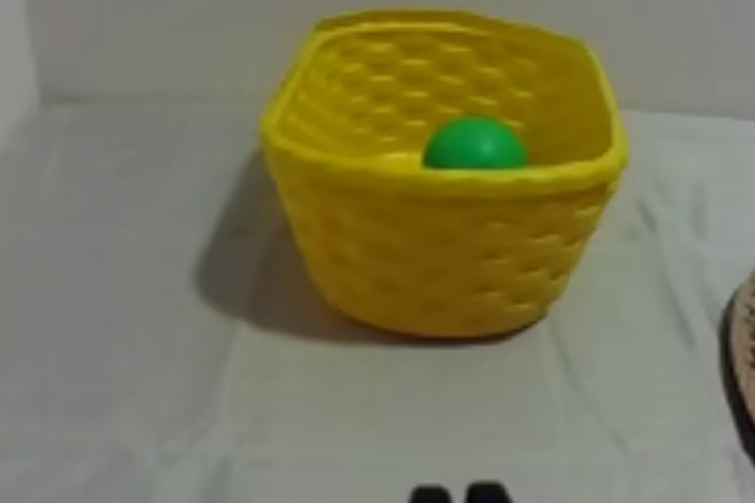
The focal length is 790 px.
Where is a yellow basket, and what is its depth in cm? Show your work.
Position in the image: (442, 249)
Endpoints: (263, 144), (606, 201)
Apparent span = √((606 − 263)² + (201 − 144)²) = 348 px
Actual span ≈ 17.2 cm
Distance from the camera = focal length × actual span ÷ apparent span = 790 × 17.2 ÷ 348 = 39.0 cm
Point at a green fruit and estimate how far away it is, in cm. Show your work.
Position in the image: (475, 143)
Endpoints: (428, 142), (521, 142)
Apparent span = 521 − 428 = 93 px
Actual span ≈ 5.9 cm
Distance from the camera = focal length × actual span ÷ apparent span = 790 × 5.9 ÷ 93 = 50.1 cm
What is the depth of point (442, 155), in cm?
48.0
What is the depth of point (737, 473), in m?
0.364
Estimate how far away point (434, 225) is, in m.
0.370
